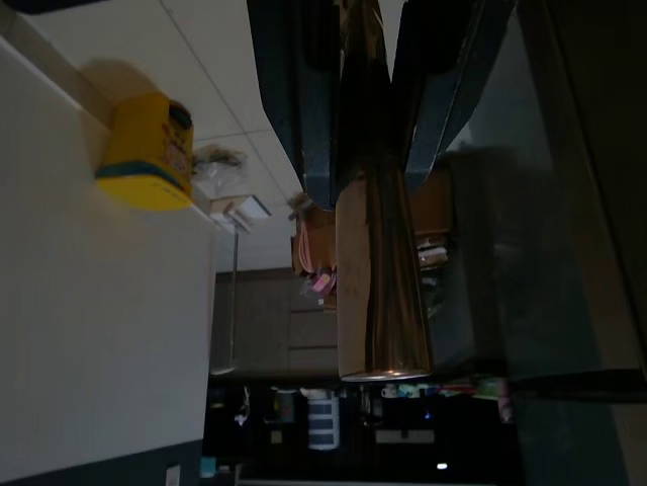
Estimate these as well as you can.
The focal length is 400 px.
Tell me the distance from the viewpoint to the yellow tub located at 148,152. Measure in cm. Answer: I'd say 92.9 cm.
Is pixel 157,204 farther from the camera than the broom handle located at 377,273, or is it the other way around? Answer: pixel 157,204
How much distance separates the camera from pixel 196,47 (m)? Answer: About 0.866 m.
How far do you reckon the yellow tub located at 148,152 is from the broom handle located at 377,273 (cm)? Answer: My estimate is 98.7 cm.
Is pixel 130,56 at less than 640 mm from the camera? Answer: no
